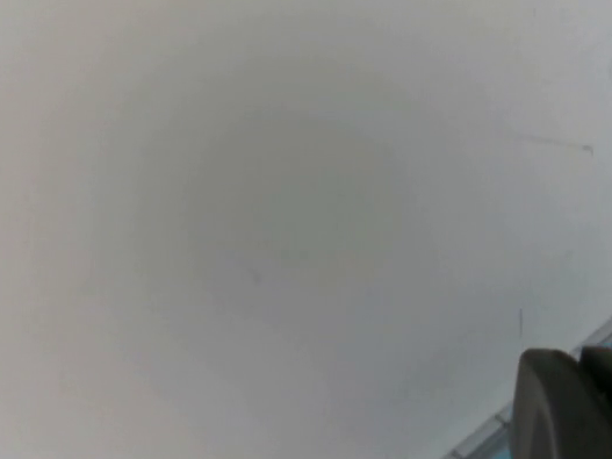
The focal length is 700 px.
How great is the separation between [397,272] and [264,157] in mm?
137

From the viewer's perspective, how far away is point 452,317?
51.7 cm

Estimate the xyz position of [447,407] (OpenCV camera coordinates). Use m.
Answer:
(0.111, 0.139, 0.558)

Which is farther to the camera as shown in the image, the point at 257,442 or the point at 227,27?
the point at 257,442

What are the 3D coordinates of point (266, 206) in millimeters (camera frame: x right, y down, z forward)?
(-23, -14, 409)

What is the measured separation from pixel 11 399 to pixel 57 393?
2.4 centimetres

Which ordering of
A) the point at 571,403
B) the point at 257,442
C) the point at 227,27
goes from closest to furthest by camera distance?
the point at 571,403
the point at 227,27
the point at 257,442

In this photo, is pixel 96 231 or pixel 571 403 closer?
pixel 571 403

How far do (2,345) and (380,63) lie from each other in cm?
25.5

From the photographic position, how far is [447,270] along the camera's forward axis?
49.6 centimetres

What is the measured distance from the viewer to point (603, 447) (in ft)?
0.270

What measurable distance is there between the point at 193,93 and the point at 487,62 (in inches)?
7.37

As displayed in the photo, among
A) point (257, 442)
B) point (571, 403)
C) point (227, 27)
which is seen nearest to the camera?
point (571, 403)

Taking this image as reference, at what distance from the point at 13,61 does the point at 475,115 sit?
0.272 meters

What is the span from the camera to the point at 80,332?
0.390m

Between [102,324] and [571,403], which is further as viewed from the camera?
[102,324]

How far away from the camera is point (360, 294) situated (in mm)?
469

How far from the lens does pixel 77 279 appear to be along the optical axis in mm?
377

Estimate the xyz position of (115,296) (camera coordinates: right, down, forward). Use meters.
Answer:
(-0.105, 0.037, 0.391)

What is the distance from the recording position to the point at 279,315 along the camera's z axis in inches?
17.57

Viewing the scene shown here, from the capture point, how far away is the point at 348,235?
44.4 cm

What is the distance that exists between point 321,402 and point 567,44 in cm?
28.9

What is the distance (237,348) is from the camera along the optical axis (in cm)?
44.2
